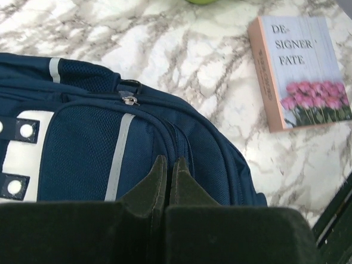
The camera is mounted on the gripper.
depth from camera for the book at (303, 68)
Answer in millimetres.
Somewhere near 427 millimetres.
I want to know how far point (328, 210) is from the book at (303, 68). Answer in millimetres.
About 271 millimetres apart.
From where this photo was taken, how far away is point (220, 73)? Answer in millimetres.
Estimated at 439 millimetres.
Estimate, in the real 3D scene, the distance from point (220, 73) to point (347, 81). Answer in millimetres.
Straight line: 303 millimetres.
how far away is point (295, 58) from the camera in this shot
Answer in millimetres.
Close to 428 millimetres.
Work out which of point (328, 210) and point (347, 81) is closer to the camera.
The closer one is point (328, 210).
